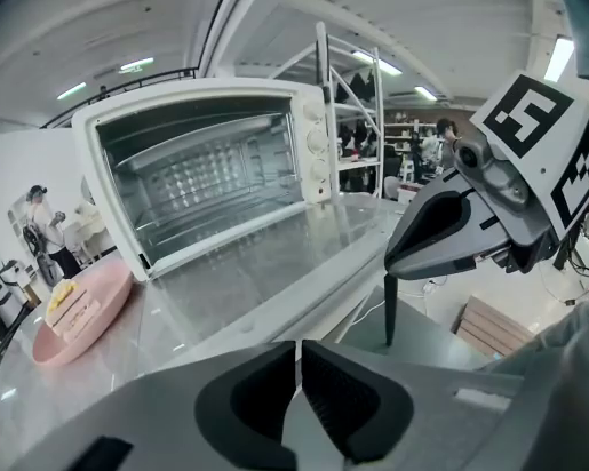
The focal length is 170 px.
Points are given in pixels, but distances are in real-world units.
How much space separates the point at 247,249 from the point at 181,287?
0.118m

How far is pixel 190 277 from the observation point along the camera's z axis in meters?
0.236

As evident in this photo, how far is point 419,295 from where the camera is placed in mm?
1265

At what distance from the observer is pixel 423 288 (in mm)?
1317

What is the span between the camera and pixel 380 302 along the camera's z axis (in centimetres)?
100.8

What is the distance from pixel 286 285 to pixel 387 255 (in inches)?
4.57

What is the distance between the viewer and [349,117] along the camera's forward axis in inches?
51.81

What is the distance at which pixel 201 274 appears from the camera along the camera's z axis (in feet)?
0.783

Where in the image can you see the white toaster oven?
(212, 160)

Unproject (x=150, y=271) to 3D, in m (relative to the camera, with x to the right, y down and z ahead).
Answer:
(-0.218, 0.050, 0.216)

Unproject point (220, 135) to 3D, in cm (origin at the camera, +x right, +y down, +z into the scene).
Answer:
(-12.8, -17.4, 27.0)

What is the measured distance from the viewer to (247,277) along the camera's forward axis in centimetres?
22.1

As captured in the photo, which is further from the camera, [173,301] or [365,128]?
[365,128]

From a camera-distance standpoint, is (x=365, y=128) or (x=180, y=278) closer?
(x=180, y=278)

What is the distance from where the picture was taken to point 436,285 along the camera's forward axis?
1331 mm

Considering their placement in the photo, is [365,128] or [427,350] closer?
[427,350]

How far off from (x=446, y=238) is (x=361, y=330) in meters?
0.982

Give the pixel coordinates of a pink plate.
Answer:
[109, 304]

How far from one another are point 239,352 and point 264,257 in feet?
0.590
